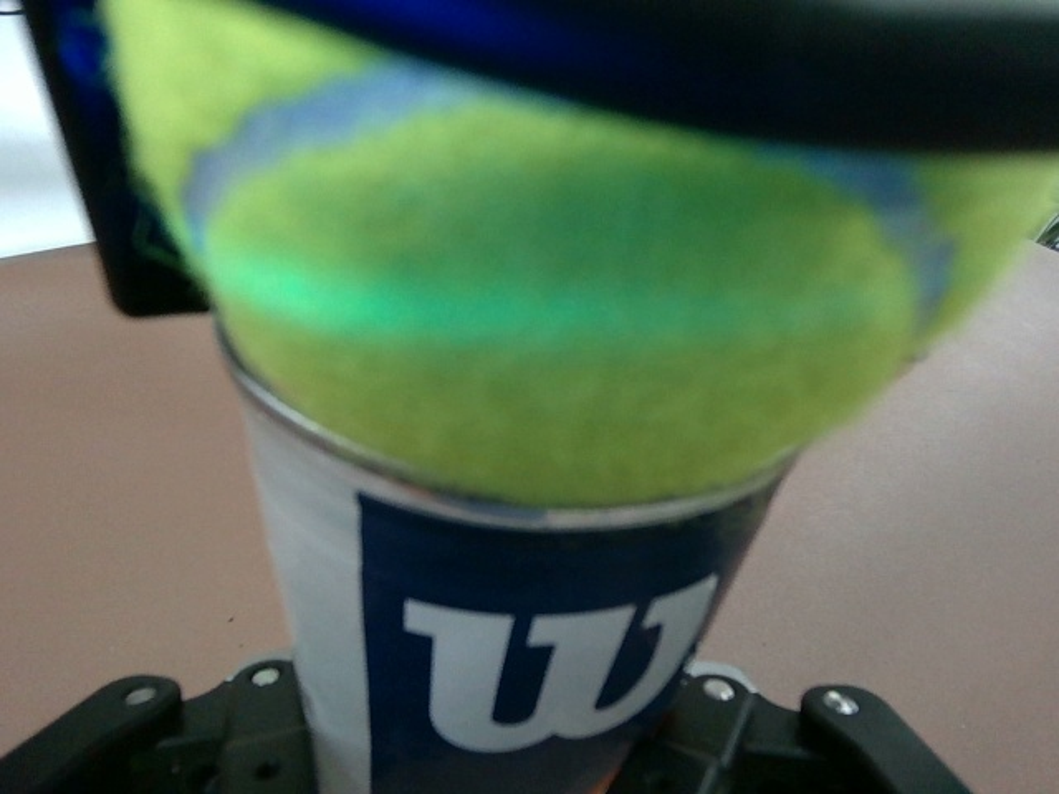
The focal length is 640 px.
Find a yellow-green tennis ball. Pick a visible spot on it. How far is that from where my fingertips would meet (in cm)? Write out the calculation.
Where the fingertips would meet: at (494, 646), depth ≈ 16.4 cm
Yellow-green tennis ball: at (546, 301), depth ≈ 4.6 cm
Ahead = object depth - fingertip depth = 4.6 - 16.4 = -11.8 cm
Right of the fingertips ≈ 1.1 cm
Down from the fingertips ≈ -7.0 cm
Straight-line distance = √(ahead² + right² + down²) = √((-11.8)² + 1.1² + (-7.0)²) = 13.8 cm
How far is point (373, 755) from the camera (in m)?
0.084
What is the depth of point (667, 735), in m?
0.093
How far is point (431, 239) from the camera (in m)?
0.044
